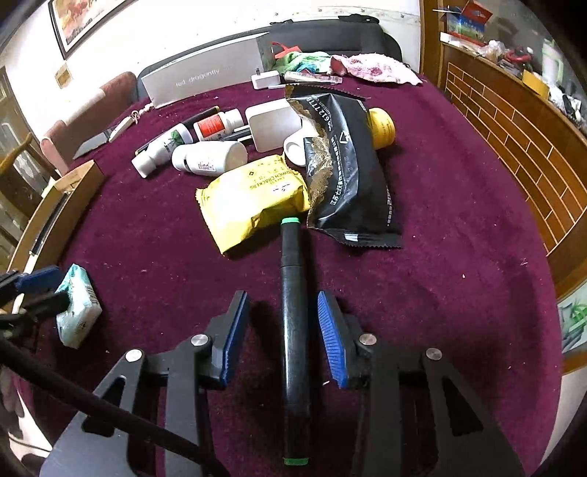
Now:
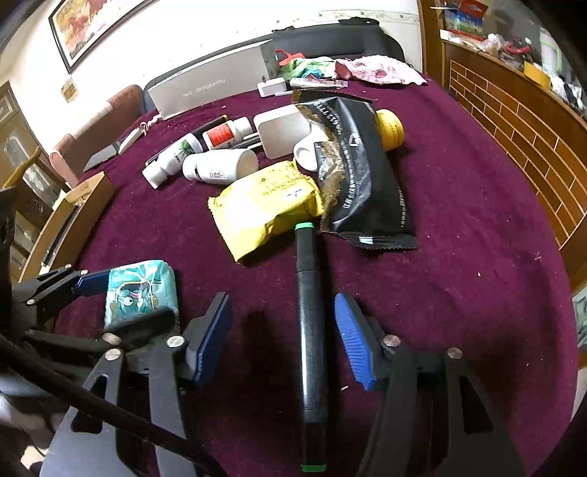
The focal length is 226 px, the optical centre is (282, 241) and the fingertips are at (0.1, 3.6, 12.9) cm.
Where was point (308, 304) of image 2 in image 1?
[291, 299]
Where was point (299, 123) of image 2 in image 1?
[291, 117]
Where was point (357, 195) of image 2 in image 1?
[344, 192]
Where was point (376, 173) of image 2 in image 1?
[364, 171]
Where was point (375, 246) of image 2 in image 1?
[360, 244]
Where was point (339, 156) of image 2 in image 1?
[328, 152]
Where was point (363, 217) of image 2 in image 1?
[349, 214]
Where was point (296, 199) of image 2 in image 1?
[283, 194]
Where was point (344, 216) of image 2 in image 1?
[330, 213]
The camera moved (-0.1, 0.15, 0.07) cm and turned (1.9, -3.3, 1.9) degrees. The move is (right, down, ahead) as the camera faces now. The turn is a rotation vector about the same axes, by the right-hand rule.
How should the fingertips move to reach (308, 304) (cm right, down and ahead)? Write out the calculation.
In image 1: (291, 299)
Lens distortion: small
Without the rotation = (291, 299) rotated by (-1.9, 3.3, -1.9) degrees = (306, 307)
Shift in y = 307 − 304 = 3 px, too small to triangulate
Estimated depth ≈ 11.5 cm
Right of the camera = (x − centre x) × depth / focal length = (308 − 282) × 11.5 / 226 = 1.3 cm
Down from the camera = (y − centre y) × depth / focal length = (304 − 241) × 11.5 / 226 = 3.2 cm
From the fingertips = (right, down, depth) − fingertips = (1.3, 3.2, 11.5) − (0.1, 3.6, 12.9) = (1.2, -0.4, -1.4) cm
Between the fingers? yes
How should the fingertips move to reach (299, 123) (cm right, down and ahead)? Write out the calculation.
In image 1: (291, 117)
Lens distortion: too large to triangulate
Estimated depth ≈ 19.3 cm
Right of the camera ≈ 1.7 cm
Down from the camera ≈ -11.2 cm
From the fingertips = (right, down, depth) − fingertips = (1.7, -11.2, 19.3) − (0.1, 3.6, 12.9) = (1.6, -14.8, 6.4) cm
Between the fingers? no
